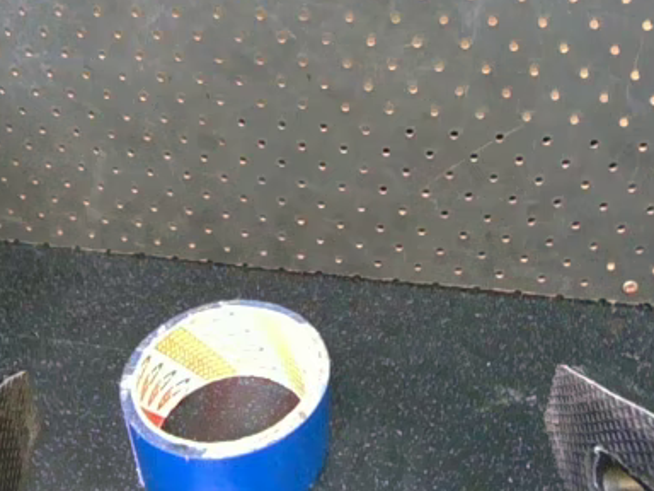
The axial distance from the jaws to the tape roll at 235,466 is 51 mm.
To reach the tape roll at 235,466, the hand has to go left.
